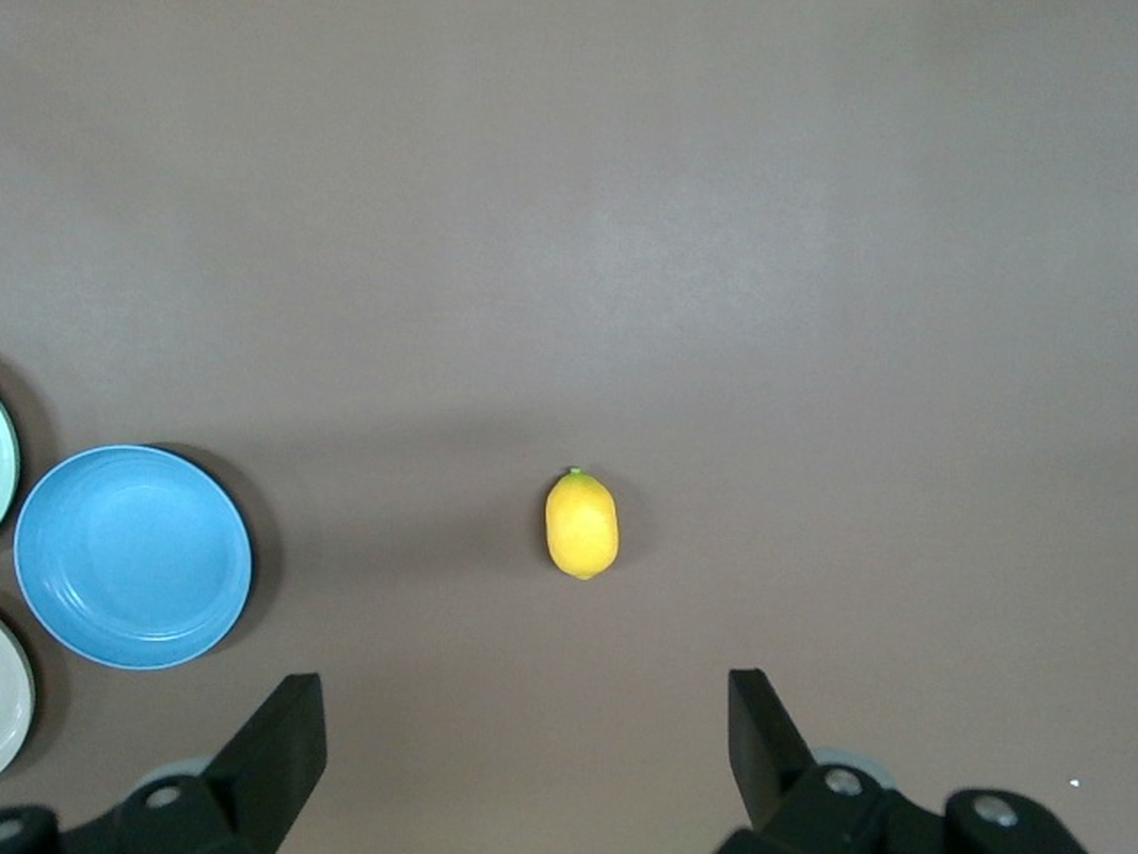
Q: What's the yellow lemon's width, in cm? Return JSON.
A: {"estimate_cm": 6.0}
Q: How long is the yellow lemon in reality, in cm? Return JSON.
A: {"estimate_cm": 8.9}
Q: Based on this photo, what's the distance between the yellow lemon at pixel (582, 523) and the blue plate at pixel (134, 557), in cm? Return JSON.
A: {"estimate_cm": 39.8}
